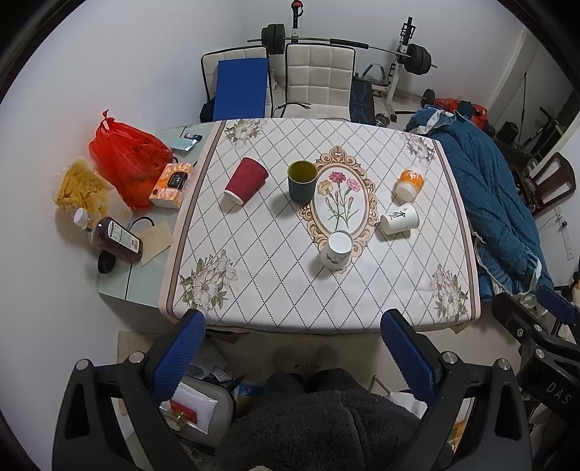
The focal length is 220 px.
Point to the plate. can't see any plate
Is a white floral cup visible? yes
Give a pixel on the brown bottle, and its distance along the optical axis in centimeters. (115, 239), 43 centimetres
I'd like the distance from the camera to pixel (384, 148). A rough figure will do. around 67 centimetres
Seen from the camera, which is farther off, pixel (192, 138) or pixel (213, 207)? pixel (192, 138)
Please report the distance between the lens and the orange-and-white cup. A rough figure will do. around 54 centimetres
